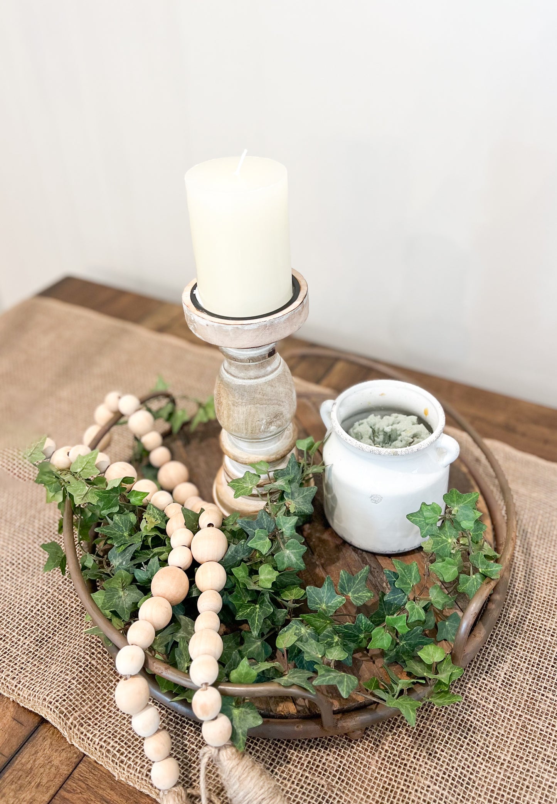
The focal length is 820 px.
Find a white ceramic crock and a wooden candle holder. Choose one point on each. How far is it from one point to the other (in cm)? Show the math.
White ceramic crock: pixel (383, 471), depth ≈ 66.1 cm
Wooden candle holder: pixel (252, 389), depth ≈ 68.1 cm
Gap across the image ≈ 12.5 cm
Depth gap = 68.1 − 66.1 = 2.0 cm
Distance = √(gap across the image² + depth gap²) = √(12.5² + 2.0²) = 12.7 cm
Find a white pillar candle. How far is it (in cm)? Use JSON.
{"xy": [240, 235], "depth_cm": 60.6}
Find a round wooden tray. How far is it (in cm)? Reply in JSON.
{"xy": [321, 564], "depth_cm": 70.9}
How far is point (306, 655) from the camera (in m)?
0.603
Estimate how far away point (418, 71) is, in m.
0.837
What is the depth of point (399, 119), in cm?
87.7
